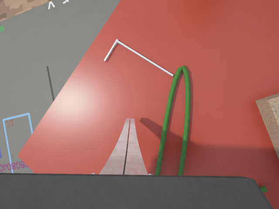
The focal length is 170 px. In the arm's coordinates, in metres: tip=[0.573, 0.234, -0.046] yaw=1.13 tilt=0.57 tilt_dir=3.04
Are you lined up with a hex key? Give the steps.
Hex key: at (138, 54)
Where the gripper would land: (133, 118)
Offset right in the image: about 0.004 m
Offset up in the image: about 0.077 m
Image right, in the arm's axes = (cos(yaw), sin(yaw)) = (cos(1.13), sin(1.13)) = (0.427, 0.904)
Image up, in the arm's axes = (-sin(yaw), cos(yaw)) = (-0.904, 0.427)
Move = offset right * image right + offset up * image up = 0.004 * (0.427, 0.904) + 0.077 * (-0.904, 0.427) = (-0.068, 0.036) m
Goal = tip + move = (0.573, 0.234) + (-0.068, 0.036) = (0.505, 0.270) m
Length of the move = sqrt((-0.068)^2 + 0.036^2) = 0.077 m
Lined up (within 0.02 m)? 0.077 >= 0.02, so no
